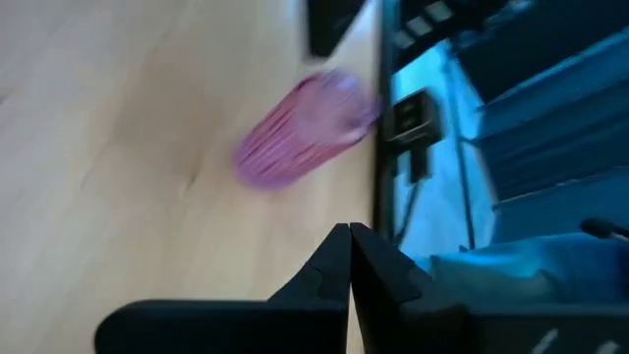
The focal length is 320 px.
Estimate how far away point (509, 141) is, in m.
2.364
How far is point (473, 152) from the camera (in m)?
2.452
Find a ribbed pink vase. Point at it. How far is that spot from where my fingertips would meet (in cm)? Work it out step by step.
Where the fingertips would meet: pixel (347, 235), depth ≈ 11.0 cm
Ribbed pink vase: pixel (321, 118), depth ≈ 15.8 cm
Forward = object depth - fingertip depth = 15.8 - 11.0 = 4.8 cm
Right of the fingertips ≈ -0.8 cm
Down from the fingertips ≈ -5.0 cm
Straight-line distance = √(forward² + right² + down²) = √(4.8² + (-0.8)² + (-5.0)²) = 7.0 cm
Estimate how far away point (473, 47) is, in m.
2.747
